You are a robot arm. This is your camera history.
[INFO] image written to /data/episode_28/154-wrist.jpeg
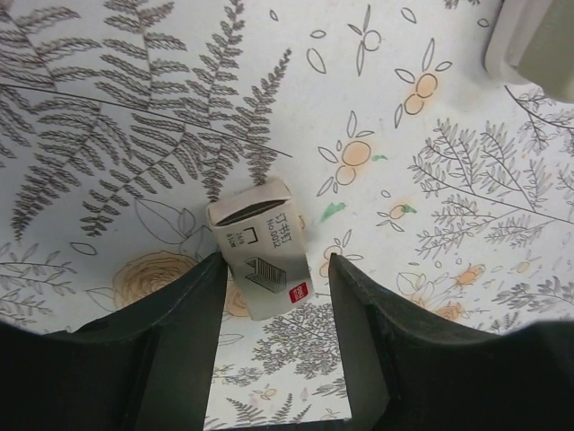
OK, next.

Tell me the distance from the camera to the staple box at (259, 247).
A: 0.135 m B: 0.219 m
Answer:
A: 0.135 m
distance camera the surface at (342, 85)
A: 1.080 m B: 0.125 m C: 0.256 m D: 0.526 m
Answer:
B: 0.125 m
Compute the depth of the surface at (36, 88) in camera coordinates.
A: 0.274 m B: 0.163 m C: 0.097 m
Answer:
C: 0.097 m
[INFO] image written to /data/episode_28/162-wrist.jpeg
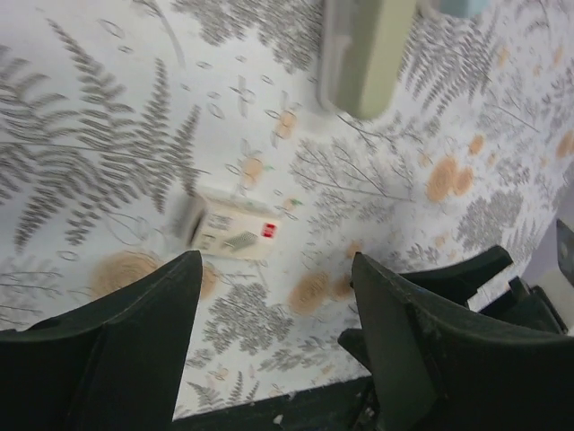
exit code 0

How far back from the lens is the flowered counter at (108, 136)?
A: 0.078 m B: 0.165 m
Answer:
B: 0.165 m
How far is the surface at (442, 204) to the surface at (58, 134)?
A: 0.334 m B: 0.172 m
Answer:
A: 0.334 m
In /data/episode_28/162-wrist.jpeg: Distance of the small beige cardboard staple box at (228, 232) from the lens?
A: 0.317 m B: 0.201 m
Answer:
B: 0.201 m
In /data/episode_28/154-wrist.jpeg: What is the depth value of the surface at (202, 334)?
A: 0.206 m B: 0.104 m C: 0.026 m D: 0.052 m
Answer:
B: 0.104 m
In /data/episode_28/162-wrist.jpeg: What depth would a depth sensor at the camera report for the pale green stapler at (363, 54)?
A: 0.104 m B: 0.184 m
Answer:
B: 0.184 m
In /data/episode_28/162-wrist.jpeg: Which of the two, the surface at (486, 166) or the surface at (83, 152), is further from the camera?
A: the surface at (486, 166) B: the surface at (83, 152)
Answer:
A: the surface at (486, 166)
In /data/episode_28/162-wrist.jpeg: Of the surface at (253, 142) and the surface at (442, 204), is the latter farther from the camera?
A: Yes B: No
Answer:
A: Yes
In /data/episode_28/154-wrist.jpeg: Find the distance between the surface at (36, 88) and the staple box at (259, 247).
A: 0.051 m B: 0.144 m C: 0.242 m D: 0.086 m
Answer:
D: 0.086 m
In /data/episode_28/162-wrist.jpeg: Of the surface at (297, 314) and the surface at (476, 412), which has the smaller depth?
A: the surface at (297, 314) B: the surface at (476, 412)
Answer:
B: the surface at (476, 412)
